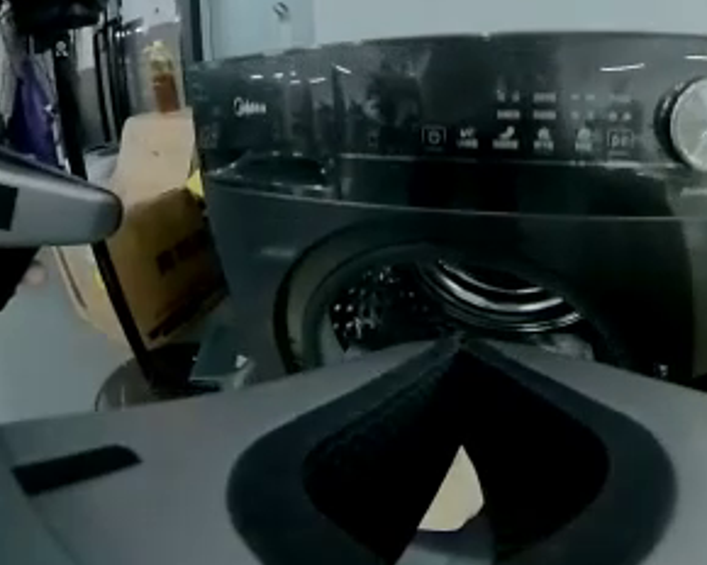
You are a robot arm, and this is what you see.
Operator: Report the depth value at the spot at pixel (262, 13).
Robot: 55.6 inches.
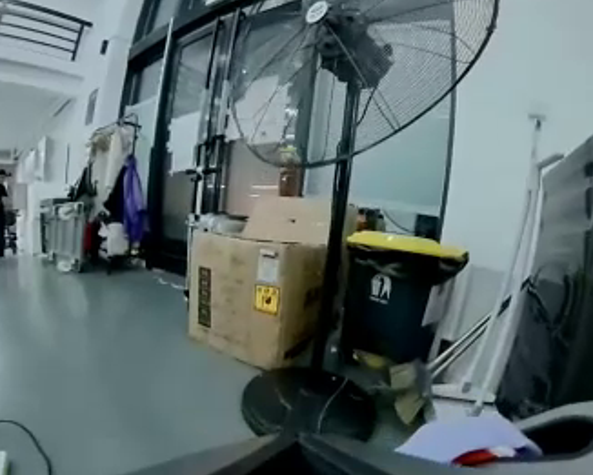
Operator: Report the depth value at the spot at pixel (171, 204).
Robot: 103.2 inches.
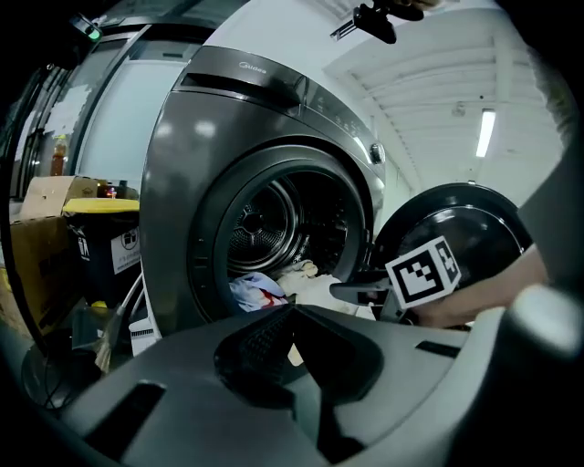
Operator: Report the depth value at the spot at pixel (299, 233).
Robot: 30.7 inches.
